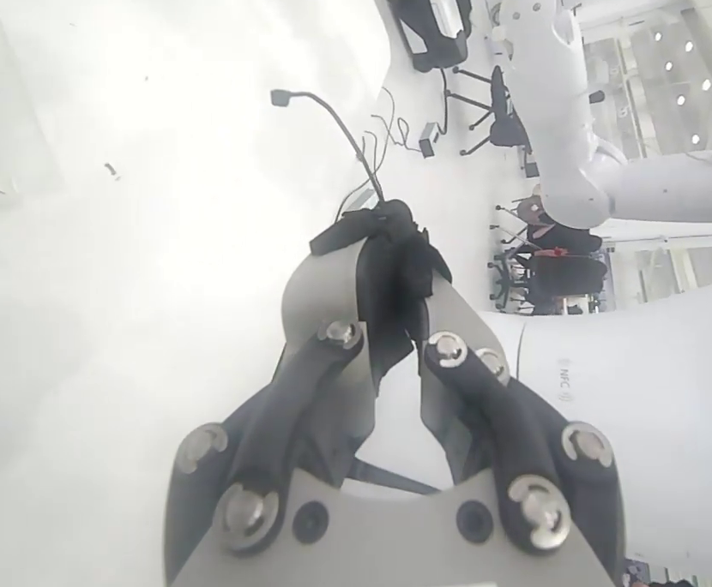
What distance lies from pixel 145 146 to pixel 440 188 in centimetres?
269.5

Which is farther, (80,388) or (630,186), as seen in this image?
(630,186)

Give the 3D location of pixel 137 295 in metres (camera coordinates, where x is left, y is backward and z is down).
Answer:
(0.147, -0.288, -0.003)

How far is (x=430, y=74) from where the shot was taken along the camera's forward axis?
2555 millimetres

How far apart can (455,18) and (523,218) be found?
2316 millimetres

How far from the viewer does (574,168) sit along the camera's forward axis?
471 mm

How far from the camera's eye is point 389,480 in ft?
1.314

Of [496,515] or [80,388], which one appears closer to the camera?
[496,515]

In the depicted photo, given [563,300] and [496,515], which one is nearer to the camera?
[496,515]

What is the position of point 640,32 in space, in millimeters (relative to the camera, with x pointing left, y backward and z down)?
(-3900, -4391, -3576)

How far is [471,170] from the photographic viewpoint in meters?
3.456

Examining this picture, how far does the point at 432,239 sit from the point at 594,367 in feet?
7.829

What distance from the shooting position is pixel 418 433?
37.2 centimetres

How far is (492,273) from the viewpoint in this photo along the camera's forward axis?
3992 millimetres

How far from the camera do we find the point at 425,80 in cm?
248.8

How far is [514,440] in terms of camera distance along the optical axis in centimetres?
7.1

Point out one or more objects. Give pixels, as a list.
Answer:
- black zip tie (280, 96)

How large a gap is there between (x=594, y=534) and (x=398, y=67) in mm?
2547
